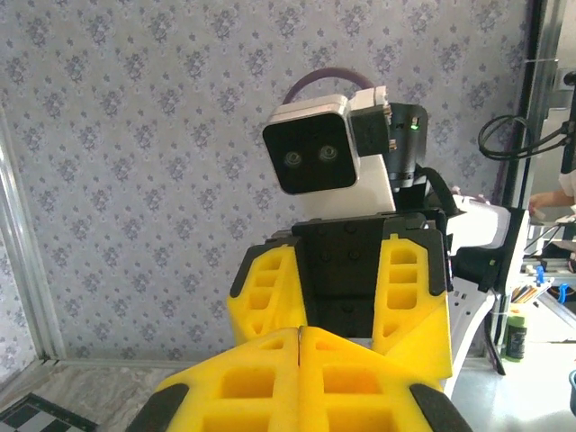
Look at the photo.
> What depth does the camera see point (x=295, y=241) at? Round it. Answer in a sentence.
Point (x=295, y=241) sits about 18 cm away.
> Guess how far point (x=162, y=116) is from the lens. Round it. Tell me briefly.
69 cm from the camera.
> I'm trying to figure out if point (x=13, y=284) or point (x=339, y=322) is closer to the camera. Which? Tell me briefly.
Point (x=339, y=322).
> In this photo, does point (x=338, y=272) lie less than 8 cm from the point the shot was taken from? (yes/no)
No
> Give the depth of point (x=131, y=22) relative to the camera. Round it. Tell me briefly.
Maybe 64 cm.
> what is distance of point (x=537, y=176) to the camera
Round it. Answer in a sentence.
Point (x=537, y=176) sits about 69 cm away.
